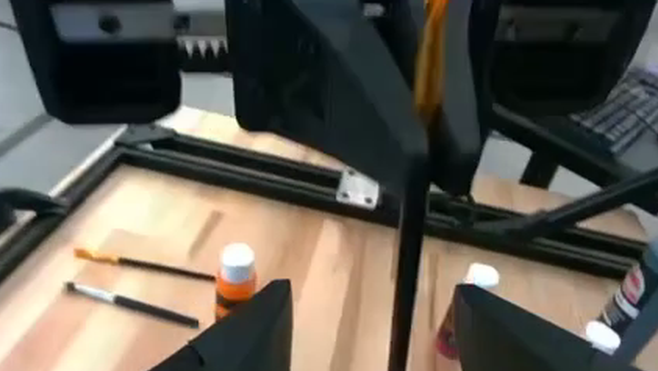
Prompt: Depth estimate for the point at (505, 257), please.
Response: 62.2 cm.

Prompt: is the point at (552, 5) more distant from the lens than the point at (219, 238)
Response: No.

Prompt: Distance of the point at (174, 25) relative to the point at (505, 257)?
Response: 55.8 cm.

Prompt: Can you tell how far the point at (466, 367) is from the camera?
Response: 9.6 cm.

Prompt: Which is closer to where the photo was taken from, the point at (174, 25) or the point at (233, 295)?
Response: The point at (174, 25).

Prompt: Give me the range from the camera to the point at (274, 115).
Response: 14.9 cm.

